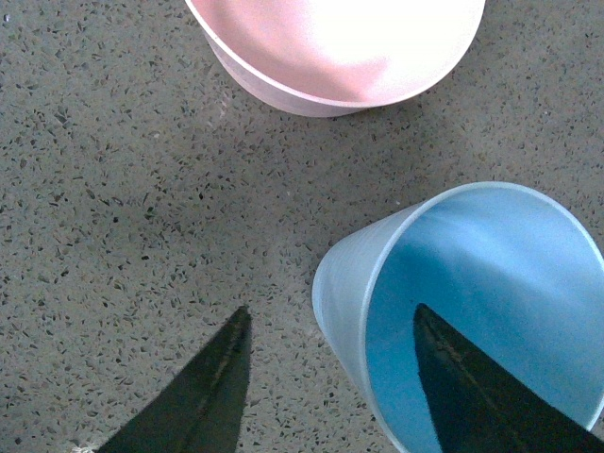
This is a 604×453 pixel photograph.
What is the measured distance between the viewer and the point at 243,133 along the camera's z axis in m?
0.157

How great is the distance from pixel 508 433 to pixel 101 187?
14.7 cm

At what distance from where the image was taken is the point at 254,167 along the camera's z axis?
0.515ft

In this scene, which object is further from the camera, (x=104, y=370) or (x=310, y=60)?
(x=310, y=60)

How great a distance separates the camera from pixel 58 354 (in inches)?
5.38

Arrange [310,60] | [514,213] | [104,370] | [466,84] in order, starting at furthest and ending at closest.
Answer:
[466,84] > [310,60] > [104,370] > [514,213]

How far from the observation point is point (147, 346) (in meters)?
0.144

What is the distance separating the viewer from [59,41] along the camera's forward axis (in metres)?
0.143

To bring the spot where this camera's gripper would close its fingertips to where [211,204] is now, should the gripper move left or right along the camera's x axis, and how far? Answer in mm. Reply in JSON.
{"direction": "left", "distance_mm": 44}

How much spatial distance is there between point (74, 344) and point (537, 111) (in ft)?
0.776

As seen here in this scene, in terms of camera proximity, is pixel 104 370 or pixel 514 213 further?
pixel 104 370

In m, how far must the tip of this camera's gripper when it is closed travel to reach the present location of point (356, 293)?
0.016

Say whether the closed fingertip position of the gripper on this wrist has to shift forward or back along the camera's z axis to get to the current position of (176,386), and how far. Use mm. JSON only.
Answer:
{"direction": "back", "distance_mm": 31}

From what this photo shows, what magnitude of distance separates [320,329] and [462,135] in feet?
0.376

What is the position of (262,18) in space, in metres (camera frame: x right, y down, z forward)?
(-0.017, -0.090, 0.159)

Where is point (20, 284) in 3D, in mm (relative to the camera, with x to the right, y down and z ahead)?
(-102, 19, 135)

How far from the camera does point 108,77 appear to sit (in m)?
0.146

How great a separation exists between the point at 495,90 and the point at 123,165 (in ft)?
0.582

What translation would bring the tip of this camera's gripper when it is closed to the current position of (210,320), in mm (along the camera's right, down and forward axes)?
(-44, 13, 49)

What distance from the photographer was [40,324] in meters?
0.136

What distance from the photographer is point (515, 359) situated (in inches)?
4.70

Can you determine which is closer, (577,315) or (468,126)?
(577,315)

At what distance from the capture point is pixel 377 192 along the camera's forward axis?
0.169m

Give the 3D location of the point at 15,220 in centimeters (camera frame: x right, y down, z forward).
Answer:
(-10.5, -0.4, 13.6)

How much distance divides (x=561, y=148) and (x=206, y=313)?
194mm

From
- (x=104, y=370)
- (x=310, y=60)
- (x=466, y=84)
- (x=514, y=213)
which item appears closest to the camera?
(x=514, y=213)

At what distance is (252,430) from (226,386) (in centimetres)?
9.3
